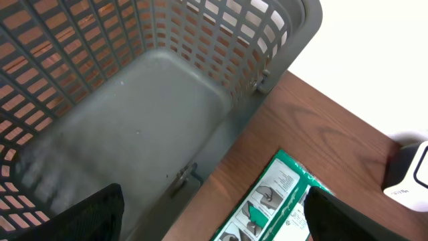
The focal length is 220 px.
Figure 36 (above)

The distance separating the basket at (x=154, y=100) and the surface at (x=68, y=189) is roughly 22.2 centimetres.
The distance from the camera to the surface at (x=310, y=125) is 50.6 centimetres.
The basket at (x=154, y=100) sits 45.9 centimetres from the camera.
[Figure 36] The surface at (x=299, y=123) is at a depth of 50.3 centimetres.
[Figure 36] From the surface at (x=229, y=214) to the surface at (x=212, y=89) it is 26.1 centimetres.
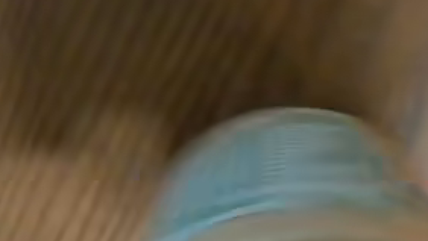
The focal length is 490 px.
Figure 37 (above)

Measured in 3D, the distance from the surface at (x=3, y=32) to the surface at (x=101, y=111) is 3.3 centimetres.
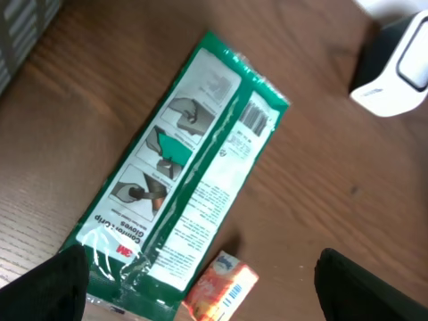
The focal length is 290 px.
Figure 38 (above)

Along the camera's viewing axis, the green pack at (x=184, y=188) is 31.2 centimetres out.
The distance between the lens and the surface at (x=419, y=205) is 51.7 centimetres.
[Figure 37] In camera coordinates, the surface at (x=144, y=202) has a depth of 13.5 centimetres.
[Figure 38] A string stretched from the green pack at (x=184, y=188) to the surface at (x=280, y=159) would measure 14.3 centimetres.
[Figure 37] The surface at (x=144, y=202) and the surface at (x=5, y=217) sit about 4.4 centimetres from each other.
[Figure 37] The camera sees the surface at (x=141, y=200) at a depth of 13.5 centimetres.
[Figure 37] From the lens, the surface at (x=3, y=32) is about 13.6 centimetres away.
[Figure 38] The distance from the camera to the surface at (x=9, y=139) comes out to 25.2 centimetres.
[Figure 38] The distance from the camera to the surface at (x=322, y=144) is 41.8 centimetres.
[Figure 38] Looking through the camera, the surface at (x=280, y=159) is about 38.5 centimetres away.
